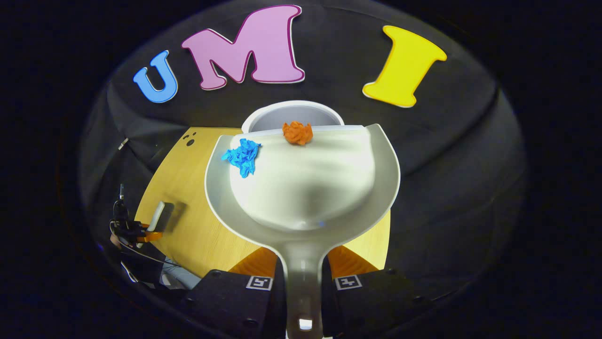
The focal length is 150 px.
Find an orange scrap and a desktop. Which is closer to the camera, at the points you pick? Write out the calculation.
Orange scrap: pixel (297, 133), depth: about 16.9 cm
Desktop: pixel (188, 212), depth: about 43.5 cm
Depths: 16.9 < 43.5
Answer: orange scrap
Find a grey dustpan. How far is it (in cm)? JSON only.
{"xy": [310, 188], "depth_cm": 15.6}
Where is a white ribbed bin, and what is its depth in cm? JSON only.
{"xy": [268, 114], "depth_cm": 36.6}
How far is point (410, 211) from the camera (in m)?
0.484
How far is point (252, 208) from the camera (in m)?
0.150
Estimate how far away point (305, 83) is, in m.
0.330
